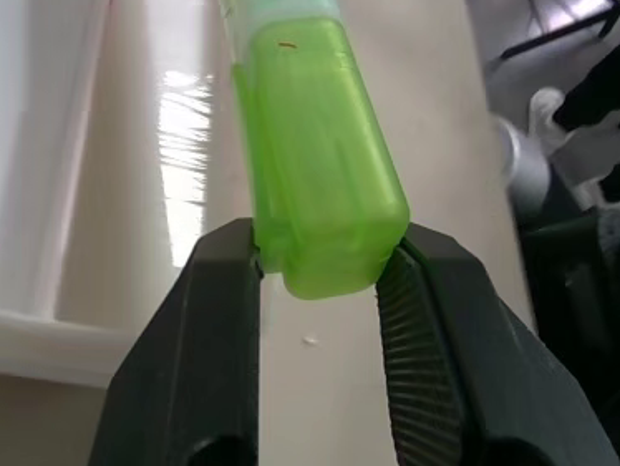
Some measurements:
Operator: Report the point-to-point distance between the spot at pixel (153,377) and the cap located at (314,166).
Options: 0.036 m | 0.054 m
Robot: 0.036 m
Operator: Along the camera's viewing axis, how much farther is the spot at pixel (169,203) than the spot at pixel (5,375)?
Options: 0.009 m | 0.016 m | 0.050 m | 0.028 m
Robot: 0.028 m
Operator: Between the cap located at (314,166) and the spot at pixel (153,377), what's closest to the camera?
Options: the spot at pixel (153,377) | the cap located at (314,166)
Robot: the spot at pixel (153,377)
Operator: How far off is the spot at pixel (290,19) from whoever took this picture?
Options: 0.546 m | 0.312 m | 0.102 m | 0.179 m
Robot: 0.102 m
